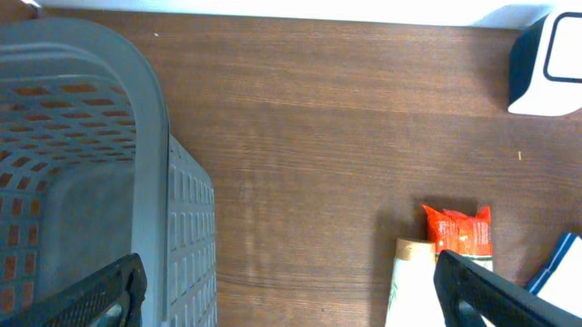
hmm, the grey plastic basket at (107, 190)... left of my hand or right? Hmm, left.
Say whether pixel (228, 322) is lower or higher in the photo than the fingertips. In the photo, pixel (228, 322) appears lower than the fingertips.
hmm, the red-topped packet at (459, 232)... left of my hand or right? Hmm, right.
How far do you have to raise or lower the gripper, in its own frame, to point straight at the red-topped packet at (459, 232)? Go 17.4cm down.
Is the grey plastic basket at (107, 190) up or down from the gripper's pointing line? It's down.
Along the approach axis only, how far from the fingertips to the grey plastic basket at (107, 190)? 29.9cm forward.
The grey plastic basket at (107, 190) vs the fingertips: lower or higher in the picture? The grey plastic basket at (107, 190) is higher in the picture.
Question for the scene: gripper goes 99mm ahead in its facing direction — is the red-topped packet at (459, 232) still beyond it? yes
